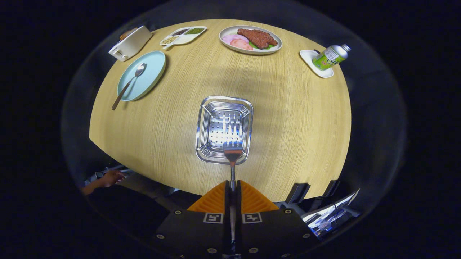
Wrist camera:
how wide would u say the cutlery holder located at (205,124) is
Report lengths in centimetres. 12.4
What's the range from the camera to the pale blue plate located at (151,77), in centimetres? 24.6
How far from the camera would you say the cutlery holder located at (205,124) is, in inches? 10.2
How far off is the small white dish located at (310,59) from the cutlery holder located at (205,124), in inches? 16.7
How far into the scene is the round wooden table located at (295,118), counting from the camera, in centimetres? 25.8
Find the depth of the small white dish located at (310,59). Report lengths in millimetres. 255
